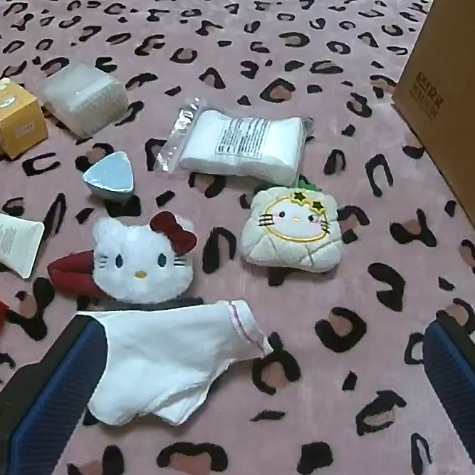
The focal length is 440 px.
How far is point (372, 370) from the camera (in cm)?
27.6
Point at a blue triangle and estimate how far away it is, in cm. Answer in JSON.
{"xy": [109, 175], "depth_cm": 33.9}
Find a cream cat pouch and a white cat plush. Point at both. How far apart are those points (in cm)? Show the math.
Cream cat pouch: at (293, 239), depth: about 30.8 cm
White cat plush: at (143, 259), depth: about 27.5 cm
Difference across the image: about 9.9 cm
Depth difference = 30.8 - 27.5 = 3.3 cm
Straight-line distance = sqrt(difference across the image^2 + depth difference^2) = sqrt(9.9^2 + 3.3^2) = 10.4 cm
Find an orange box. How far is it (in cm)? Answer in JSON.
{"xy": [9, 117], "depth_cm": 34.4}
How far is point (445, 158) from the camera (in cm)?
36.6
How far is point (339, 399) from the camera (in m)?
0.264
